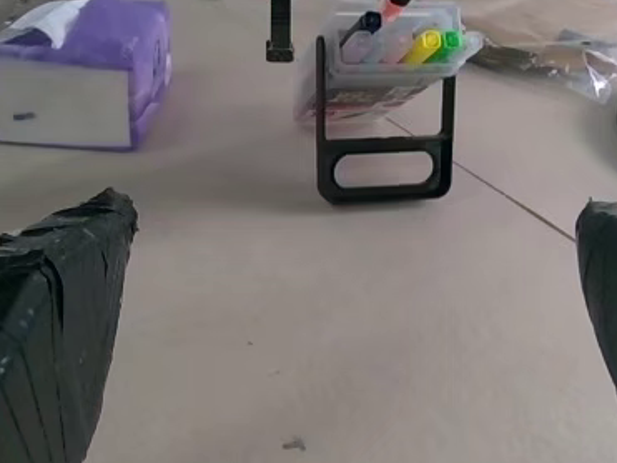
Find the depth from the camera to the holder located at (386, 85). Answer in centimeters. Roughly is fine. It's about 34 centimeters away.
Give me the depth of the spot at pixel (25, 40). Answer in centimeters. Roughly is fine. I'd estimate 36 centimeters.
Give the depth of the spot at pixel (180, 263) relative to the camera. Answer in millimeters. It's roughly 314 millimeters from the lens.
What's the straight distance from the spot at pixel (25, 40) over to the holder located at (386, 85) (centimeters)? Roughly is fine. About 21 centimeters, straight-line.
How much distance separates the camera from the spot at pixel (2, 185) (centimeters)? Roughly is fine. 35 centimeters.
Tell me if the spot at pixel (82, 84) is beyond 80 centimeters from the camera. No.
